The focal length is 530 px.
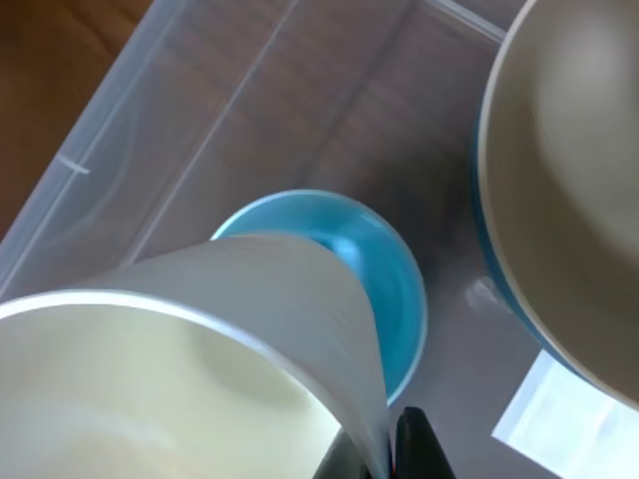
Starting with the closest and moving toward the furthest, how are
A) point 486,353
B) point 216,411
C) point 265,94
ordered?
point 216,411 < point 486,353 < point 265,94

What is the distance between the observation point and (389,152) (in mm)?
258

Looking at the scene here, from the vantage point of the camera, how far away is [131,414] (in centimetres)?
13.5

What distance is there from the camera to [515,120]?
0.194 metres

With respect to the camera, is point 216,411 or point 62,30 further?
point 62,30

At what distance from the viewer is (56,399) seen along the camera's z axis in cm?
12.1

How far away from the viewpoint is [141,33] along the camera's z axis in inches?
11.16

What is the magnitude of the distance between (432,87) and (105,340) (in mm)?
191

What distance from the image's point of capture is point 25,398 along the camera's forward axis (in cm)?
11.4

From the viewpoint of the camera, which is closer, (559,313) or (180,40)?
(559,313)

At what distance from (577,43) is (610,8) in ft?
0.052

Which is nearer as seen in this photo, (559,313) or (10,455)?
(10,455)

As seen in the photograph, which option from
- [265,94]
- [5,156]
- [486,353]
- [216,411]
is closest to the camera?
[216,411]

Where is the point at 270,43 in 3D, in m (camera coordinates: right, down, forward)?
(-0.023, -0.098, 0.272)

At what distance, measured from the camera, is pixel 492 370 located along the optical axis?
24.2 centimetres

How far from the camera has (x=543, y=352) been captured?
0.238m

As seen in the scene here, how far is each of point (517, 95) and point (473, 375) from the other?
13.0cm

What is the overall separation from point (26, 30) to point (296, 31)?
0.461 feet

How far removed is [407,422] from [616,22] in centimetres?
18.2

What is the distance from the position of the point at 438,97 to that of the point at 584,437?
0.578 ft

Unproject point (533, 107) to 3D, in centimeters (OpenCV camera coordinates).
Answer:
(8.6, -5.3, 20.6)

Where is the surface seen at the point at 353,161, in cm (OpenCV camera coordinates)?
(1.8, -3.8, 26.0)

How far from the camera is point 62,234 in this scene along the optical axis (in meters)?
0.282
